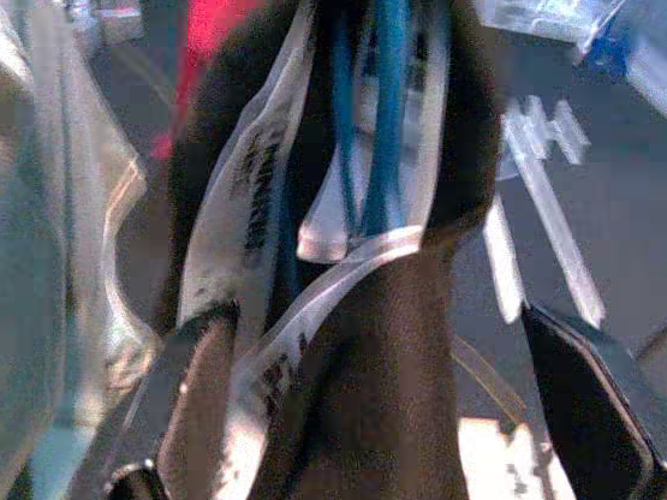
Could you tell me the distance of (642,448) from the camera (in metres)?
0.067

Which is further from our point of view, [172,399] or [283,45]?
[283,45]

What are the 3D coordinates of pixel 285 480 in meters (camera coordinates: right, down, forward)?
(-0.010, 0.050, 0.105)

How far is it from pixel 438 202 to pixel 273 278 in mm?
47

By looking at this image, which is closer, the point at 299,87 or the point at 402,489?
the point at 402,489

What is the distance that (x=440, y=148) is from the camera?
11.0 cm

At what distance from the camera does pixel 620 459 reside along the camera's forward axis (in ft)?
0.234

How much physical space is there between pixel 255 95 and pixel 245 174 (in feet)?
0.069

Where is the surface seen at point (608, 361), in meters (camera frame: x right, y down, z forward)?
(0.046, 0.019, 0.080)

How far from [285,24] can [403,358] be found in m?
0.085

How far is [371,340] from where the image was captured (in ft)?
0.315

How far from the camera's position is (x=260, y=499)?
0.106 meters

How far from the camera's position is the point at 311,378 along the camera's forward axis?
0.103 meters

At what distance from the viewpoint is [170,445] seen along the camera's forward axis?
0.069m

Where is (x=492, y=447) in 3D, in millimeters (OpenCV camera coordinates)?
(289, 359, 872)

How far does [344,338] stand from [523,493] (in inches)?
34.92

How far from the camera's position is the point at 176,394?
75 millimetres

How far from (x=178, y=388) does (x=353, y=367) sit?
1.42 inches

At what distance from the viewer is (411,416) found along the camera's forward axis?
86mm
